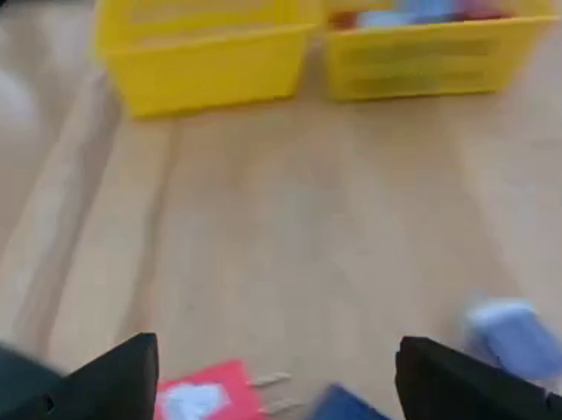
What tool-frame translation puts the tip on the red chunk seen at x=208, y=419? Tell me briefly.
Answer: 1.8 cm to the left, 5.5 cm down and 4.6 cm forward.
